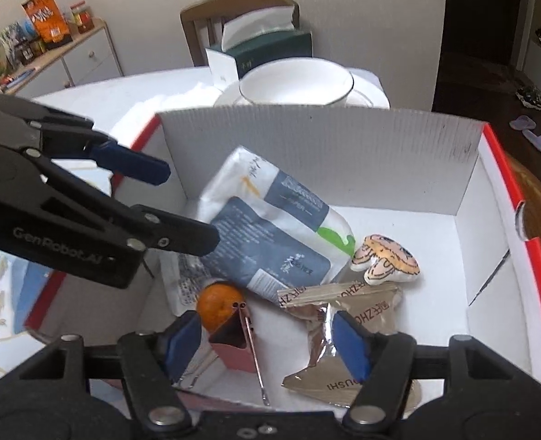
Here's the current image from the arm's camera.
Q: closer one? the pink clip at pixel (237,347) / point (309,46)
Reply in plain English.
A: The pink clip at pixel (237,347) and point (309,46) differ in depth, and the closer of them is the pink clip at pixel (237,347).
Q: closer one? point (393,331) / point (467,77)
Reply in plain English.
A: Point (393,331) and point (467,77) differ in depth, and the closer of them is point (393,331).
Q: closer one? point (532,203) / point (132,427)
Reply in plain English.
A: Point (532,203) and point (132,427) differ in depth, and the closer of them is point (132,427).
Q: closer one? point (407,226) / point (67,372)
Reply in plain English.
A: Point (407,226) and point (67,372) differ in depth, and the closer of them is point (67,372).
Q: Determine the distance from the pink clip at pixel (237,347) to point (532,203). Reply in plain English.
A: Going straight from the pink clip at pixel (237,347) to point (532,203) covers 31 cm.
Q: Estimate how far point (132,427) lies from point (393,331) in the physical scene. Reply in plain English.
A: Point (393,331) and point (132,427) are 19 cm apart.
